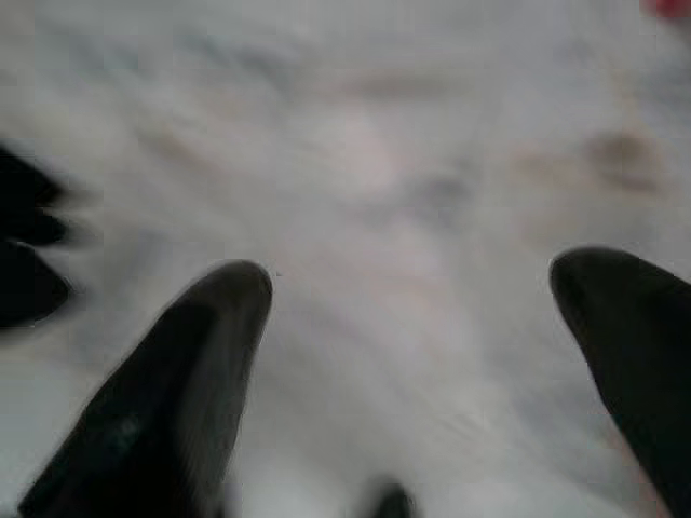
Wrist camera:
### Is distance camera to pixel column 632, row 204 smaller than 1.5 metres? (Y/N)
Y.

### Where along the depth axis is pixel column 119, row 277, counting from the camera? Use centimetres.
79 centimetres.

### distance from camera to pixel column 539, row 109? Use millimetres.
824 millimetres.

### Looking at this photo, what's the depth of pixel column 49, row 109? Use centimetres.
82 centimetres.

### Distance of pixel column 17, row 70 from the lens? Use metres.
0.84 metres.

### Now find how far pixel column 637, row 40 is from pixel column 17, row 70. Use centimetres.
119 centimetres.

